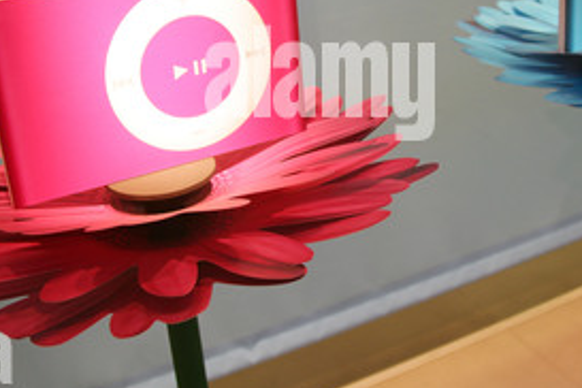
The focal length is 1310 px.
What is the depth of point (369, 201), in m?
1.192
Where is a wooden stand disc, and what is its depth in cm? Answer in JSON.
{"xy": [165, 182], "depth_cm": 123.3}
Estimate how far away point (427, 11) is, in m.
1.861
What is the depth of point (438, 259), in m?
2.060
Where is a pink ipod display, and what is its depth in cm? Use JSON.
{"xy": [137, 69], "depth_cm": 119.8}
